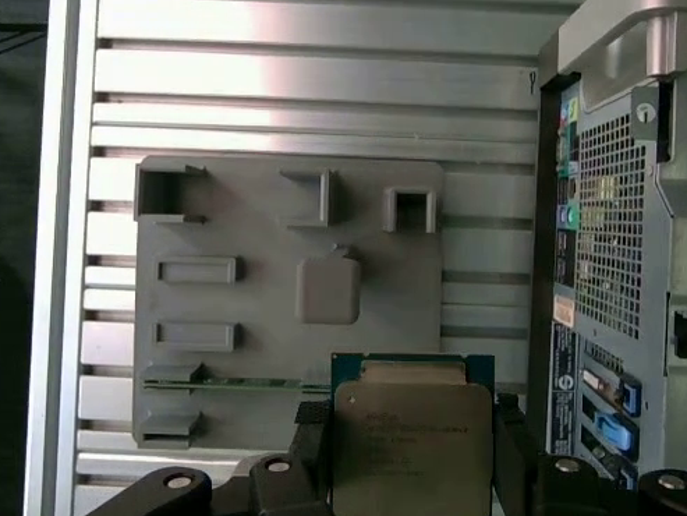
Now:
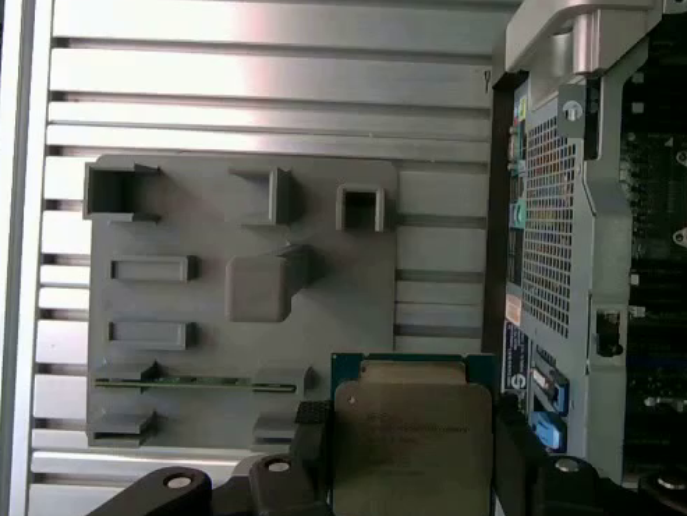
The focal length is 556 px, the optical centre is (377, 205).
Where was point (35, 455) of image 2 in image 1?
[80, 456]
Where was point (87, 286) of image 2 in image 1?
[132, 287]
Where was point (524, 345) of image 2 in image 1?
[572, 346]
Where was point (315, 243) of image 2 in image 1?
[362, 244]
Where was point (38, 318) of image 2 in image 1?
[83, 319]
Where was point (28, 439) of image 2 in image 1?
[73, 441]
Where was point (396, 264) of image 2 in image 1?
[442, 265]
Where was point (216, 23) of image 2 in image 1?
[261, 24]
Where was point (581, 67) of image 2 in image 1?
[655, 70]
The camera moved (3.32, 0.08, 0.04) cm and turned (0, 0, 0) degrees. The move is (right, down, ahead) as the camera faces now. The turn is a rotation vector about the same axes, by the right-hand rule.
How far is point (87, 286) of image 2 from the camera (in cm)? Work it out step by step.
Same point in image 1: (132, 287)
Lens distortion: small
Without the rotation = (132, 287) rotated by (0, 0, 0) degrees = (132, 287)
Shift in x = 132 − 87 = 45 px
Pixels from centre = 132 − 377 = -245 px
Depth = (focal length × move right − pixels from centre × move ahead) / shift = (556 × 3.32 − (-245) × 0.04) / 45 = (1845.92 − (-9.8)) / 45 = 1855.72 / 45 = 41.2 cm
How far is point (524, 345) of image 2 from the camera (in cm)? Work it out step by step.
Same point in image 1: (572, 346)
Lens distortion: small
Without the rotation = (572, 346) rotated by (0, 0, 0) degrees = (572, 346)
Shift in x = 572 − 524 = 48 px
Pixels from centre = 572 − 377 = 195 px
Depth = (focal length × move right − pixels from centre × move ahead) / shift = (556 × 3.32 − 195 × 0.04) / 48 = (1845.92 − 7.8) / 48 = 1838.12 / 48 = 38.3 cm
